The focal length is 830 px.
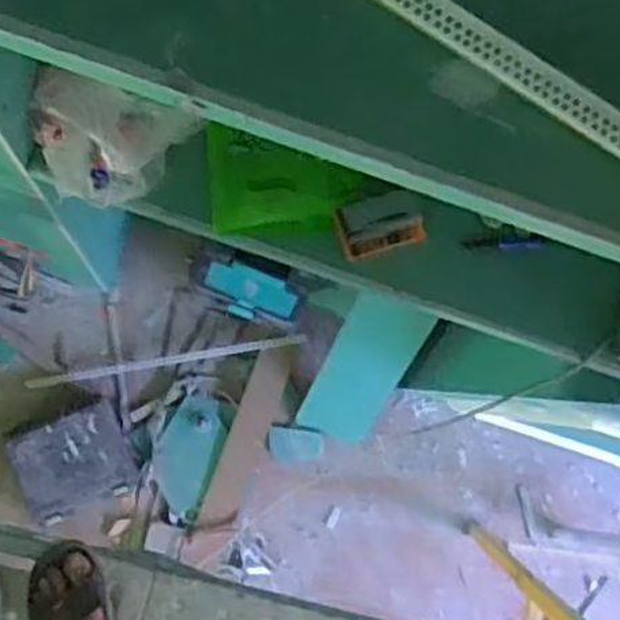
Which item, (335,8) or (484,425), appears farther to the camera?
(484,425)

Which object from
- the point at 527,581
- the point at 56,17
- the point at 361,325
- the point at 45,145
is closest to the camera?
the point at 56,17

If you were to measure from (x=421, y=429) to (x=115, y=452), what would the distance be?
89.1cm

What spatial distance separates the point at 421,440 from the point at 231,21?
2.074 metres

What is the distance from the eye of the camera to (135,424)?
2345mm

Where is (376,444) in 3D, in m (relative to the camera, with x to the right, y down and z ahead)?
(0.192, 0.393, 2.461)

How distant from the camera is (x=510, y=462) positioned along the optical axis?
8.451ft

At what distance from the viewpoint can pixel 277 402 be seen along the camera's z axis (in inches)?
96.40

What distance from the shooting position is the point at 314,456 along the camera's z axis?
2446 mm

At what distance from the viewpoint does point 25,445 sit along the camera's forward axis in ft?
7.306

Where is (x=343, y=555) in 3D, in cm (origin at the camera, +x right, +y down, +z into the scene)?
(9.5, 70.9, 243.3)

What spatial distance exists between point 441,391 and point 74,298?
3.648 feet

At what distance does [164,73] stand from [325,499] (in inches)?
80.64

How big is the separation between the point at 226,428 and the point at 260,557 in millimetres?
379

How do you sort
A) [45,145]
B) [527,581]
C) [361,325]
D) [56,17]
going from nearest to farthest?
[56,17] < [45,145] < [527,581] < [361,325]

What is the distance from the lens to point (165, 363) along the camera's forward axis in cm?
238.6

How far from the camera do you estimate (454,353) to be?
7.945ft

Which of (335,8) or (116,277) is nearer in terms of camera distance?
(335,8)

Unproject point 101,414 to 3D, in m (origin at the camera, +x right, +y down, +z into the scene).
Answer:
(-0.577, 0.290, 2.275)

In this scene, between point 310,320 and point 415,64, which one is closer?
point 415,64

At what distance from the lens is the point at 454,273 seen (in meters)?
0.959

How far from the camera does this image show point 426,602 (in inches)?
98.29

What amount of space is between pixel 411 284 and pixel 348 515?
5.232 feet
